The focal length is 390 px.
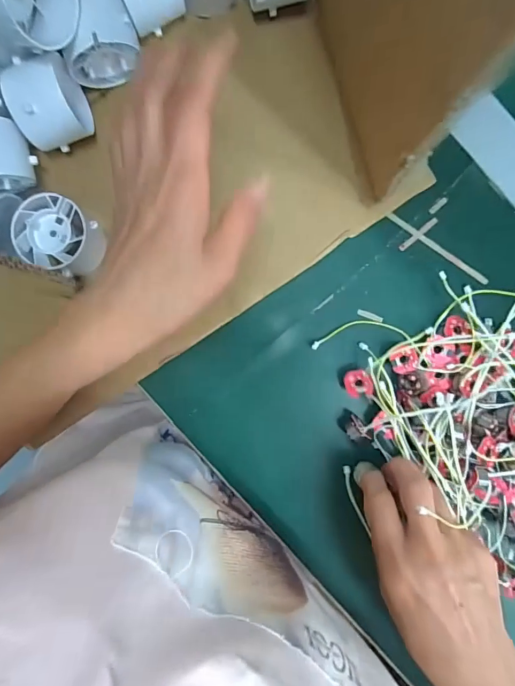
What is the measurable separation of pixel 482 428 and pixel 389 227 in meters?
0.15

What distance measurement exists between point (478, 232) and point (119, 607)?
314mm

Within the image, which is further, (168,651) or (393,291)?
(393,291)

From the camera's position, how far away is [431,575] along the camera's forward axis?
0.23 m

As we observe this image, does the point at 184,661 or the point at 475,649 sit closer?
the point at 184,661

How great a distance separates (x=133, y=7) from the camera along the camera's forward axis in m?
0.23

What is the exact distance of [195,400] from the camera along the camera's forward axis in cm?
30.0

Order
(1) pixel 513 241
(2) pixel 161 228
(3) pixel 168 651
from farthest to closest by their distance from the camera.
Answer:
(1) pixel 513 241, (2) pixel 161 228, (3) pixel 168 651

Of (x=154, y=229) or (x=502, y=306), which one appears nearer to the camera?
(x=154, y=229)

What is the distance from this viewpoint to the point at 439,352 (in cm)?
29.3

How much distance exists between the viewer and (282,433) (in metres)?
0.31

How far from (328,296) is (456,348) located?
97 mm

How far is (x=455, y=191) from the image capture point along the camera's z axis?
0.29 meters

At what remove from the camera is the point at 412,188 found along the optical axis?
284 mm

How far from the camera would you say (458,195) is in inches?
11.40

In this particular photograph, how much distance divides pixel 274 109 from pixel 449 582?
1.044ft

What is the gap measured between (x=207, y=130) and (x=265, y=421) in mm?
207

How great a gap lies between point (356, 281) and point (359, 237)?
0.03 metres

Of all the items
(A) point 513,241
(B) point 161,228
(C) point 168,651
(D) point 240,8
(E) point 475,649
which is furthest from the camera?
(A) point 513,241

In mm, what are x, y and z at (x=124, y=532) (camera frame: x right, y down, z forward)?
(-57, 80, 164)

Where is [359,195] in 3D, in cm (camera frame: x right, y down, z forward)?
(7.1, -10.5, 28.0)

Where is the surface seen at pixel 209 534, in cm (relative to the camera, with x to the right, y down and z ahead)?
(-2.5, 9.8, 20.2)

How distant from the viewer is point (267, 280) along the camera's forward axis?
11.33 inches
